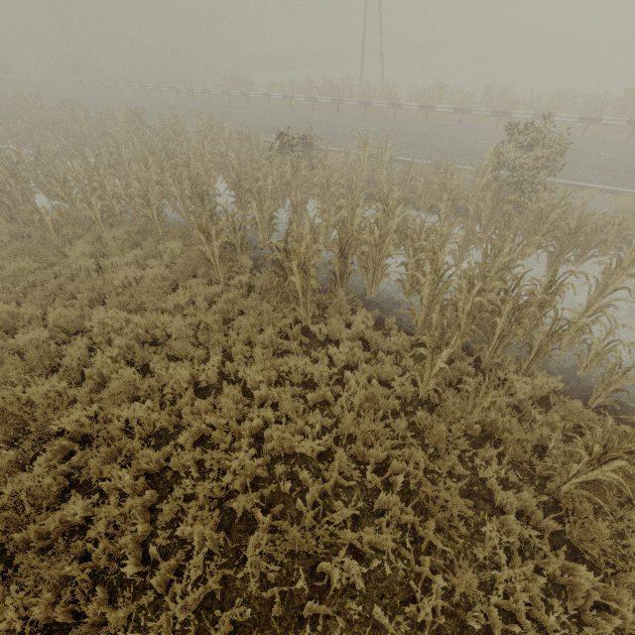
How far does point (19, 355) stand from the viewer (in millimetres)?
6449

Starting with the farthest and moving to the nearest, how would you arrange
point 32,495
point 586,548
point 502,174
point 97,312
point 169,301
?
point 502,174 → point 169,301 → point 97,312 → point 32,495 → point 586,548

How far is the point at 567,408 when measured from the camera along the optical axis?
17.5 feet

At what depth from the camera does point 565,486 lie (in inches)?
163

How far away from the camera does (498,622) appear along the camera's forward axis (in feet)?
10.9

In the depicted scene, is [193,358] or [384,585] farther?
[193,358]

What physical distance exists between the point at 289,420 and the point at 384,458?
1619 mm

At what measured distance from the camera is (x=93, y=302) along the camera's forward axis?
7.55 metres

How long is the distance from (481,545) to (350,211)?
6973mm

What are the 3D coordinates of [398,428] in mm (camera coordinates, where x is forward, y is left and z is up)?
(4949, -1261, -1724)

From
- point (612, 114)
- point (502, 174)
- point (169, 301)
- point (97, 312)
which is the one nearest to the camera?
point (97, 312)

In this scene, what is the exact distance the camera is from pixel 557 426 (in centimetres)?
488

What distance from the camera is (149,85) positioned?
93.2 ft

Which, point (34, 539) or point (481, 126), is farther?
point (481, 126)

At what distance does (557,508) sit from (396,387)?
101 inches

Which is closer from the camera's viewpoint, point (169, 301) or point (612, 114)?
point (169, 301)

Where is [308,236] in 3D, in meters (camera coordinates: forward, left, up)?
(7.33, 0.22, 1.87)

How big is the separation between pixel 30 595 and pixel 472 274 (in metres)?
7.13

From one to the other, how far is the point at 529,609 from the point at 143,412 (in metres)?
5.49

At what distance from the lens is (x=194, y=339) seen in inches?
249

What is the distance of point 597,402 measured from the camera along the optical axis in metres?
5.23

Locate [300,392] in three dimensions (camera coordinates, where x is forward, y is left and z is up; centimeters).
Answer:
(563, 31, -133)
